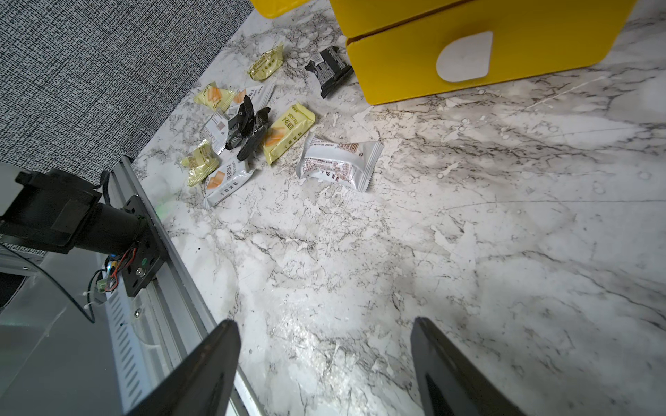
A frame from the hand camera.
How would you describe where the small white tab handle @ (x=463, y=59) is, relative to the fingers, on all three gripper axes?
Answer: 11.2 cm right, then 10.0 cm up, then 15.6 cm forward
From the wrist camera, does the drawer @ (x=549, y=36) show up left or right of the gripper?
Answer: Right
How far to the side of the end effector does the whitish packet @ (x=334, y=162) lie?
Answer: 0.8 cm right
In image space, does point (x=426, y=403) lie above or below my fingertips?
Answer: Below
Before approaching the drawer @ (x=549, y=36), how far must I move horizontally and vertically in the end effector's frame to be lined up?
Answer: 16.3 cm right, then 11.2 cm up
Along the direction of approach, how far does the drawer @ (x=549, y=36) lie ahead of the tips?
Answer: About 14.0 cm
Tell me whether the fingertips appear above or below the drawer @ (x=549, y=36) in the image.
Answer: Below
